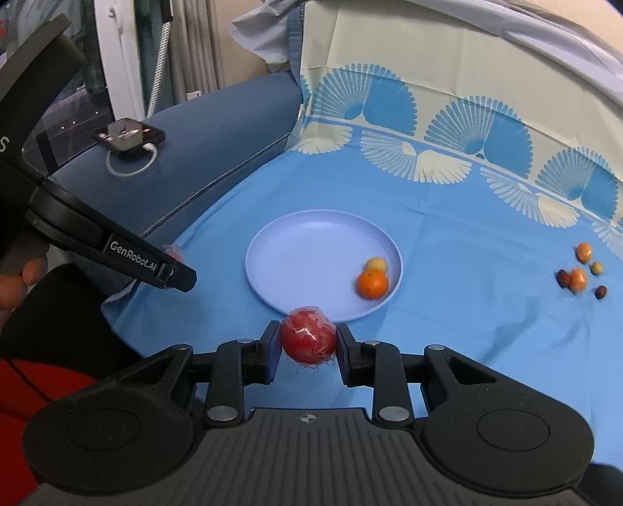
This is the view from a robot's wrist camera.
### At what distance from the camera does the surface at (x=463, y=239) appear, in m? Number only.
0.43

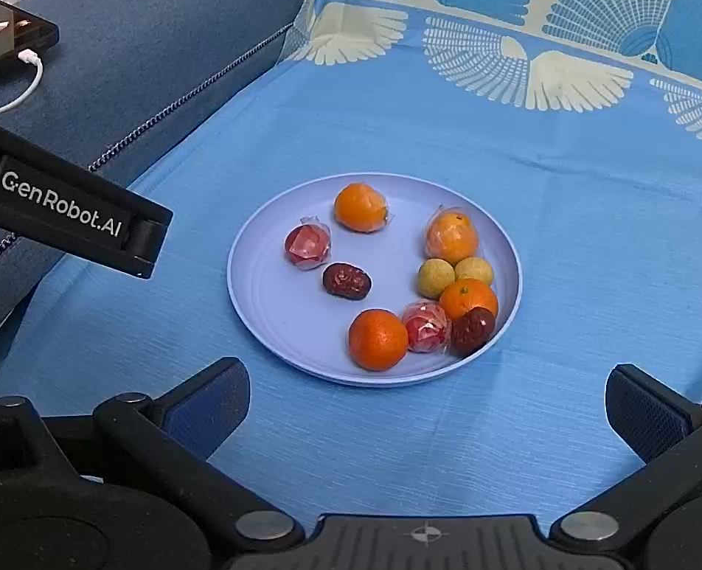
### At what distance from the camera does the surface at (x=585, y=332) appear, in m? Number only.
0.35

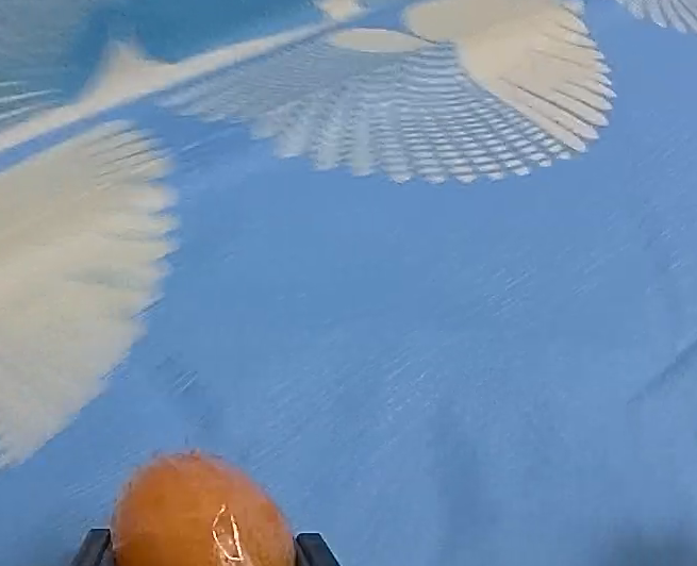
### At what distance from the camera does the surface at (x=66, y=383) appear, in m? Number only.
0.26

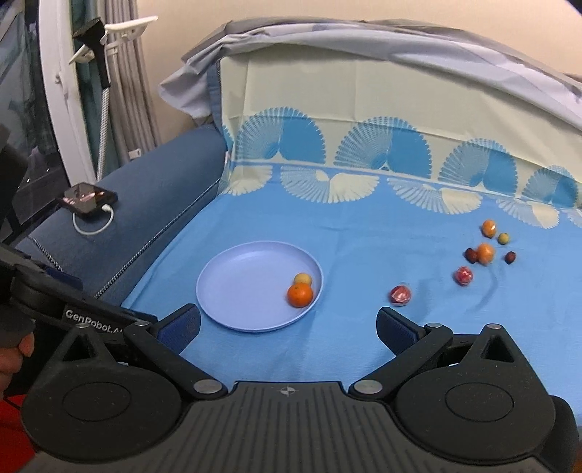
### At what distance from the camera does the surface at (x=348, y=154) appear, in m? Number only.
0.72

